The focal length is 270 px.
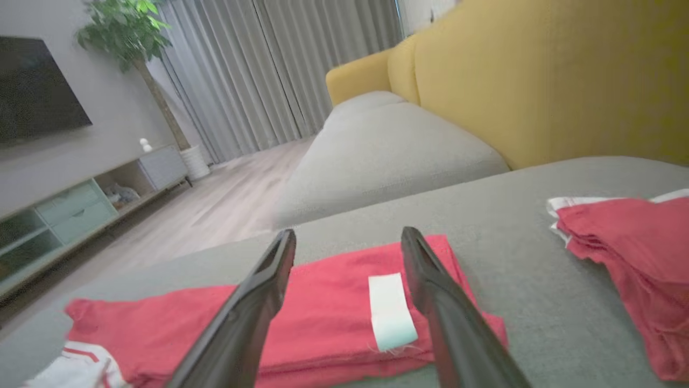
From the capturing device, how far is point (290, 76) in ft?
10.895

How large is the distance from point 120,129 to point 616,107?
11.459 ft

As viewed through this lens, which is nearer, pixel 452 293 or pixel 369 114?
pixel 452 293

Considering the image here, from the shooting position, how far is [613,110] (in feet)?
1.385

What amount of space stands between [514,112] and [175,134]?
3.441 metres

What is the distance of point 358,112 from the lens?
5.223 ft

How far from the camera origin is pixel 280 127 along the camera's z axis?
360.4 centimetres

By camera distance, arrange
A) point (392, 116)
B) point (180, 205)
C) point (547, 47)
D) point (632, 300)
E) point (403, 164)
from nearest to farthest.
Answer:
1. point (632, 300)
2. point (547, 47)
3. point (403, 164)
4. point (392, 116)
5. point (180, 205)

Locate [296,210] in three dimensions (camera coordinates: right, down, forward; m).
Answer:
(-0.111, -0.010, 0.607)

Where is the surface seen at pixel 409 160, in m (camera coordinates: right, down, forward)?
(0.149, -0.124, 0.604)

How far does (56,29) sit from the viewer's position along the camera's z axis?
2114 mm

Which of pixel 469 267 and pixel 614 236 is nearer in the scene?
pixel 614 236

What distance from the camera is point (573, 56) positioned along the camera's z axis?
40.2 centimetres

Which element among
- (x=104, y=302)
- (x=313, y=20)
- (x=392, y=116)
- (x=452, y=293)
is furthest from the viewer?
(x=313, y=20)

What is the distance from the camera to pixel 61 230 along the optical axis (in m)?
1.627

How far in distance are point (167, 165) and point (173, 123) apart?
2.287 ft

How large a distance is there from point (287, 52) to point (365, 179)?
10.848 feet

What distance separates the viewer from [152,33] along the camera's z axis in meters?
2.521

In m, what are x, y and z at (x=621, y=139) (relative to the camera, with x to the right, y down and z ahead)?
(0.484, -0.132, 0.441)

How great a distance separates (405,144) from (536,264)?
20.63 inches

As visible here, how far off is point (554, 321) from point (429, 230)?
14.6cm

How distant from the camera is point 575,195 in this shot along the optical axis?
291mm

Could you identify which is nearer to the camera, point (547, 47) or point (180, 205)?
point (547, 47)
